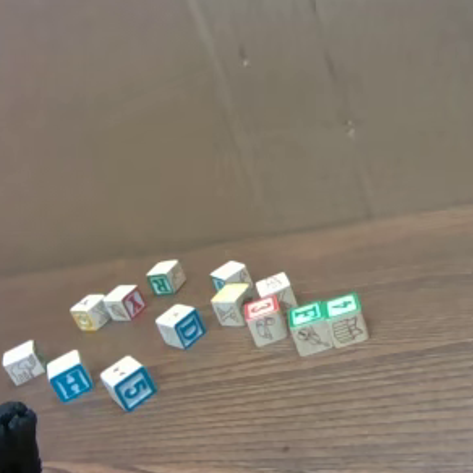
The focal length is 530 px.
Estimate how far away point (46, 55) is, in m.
0.692
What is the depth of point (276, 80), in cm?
61.1
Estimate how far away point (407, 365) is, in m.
0.392
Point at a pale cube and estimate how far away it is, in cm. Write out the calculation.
Location: (263, 315)
Endpoints: (258, 299), (273, 340)
Size in pixels = sqrt((273 - 258)^2 + (340 - 299)^2) = 44 px
Actual size: about 3.9 cm
Depth = focal length * actual size / size in pixels = 530 * 3.9 / 44 = 47.0 cm
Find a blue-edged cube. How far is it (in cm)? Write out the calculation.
Location: (127, 381)
Endpoints: (115, 364), (142, 403)
Size in pixels = sqrt((142 - 115)^2 + (403 - 364)^2) = 47 px
Actual size: about 4.0 cm
Depth = focal length * actual size / size in pixels = 530 * 4.0 / 47 = 45.1 cm
